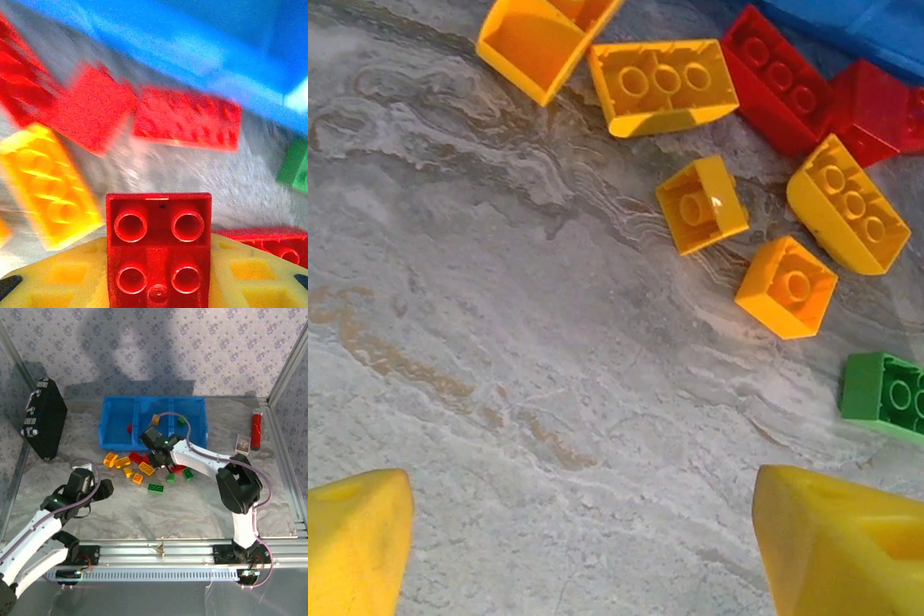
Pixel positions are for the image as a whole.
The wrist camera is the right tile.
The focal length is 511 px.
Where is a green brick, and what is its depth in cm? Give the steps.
Position in the image: (908, 402)
Opposite edges: (902, 428), (920, 367)
Apparent size = sqrt((920 - 902)^2 + (428 - 367)^2) = 64 px
Actual size: about 3.0 cm
Distance = focal length * actual size / apparent size = 511 * 3.0 / 64 = 24.0 cm
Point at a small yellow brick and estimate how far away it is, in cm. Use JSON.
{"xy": [702, 204], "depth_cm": 20.4}
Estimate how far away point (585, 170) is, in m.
0.213
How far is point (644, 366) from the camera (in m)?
0.209
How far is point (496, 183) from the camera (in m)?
0.199
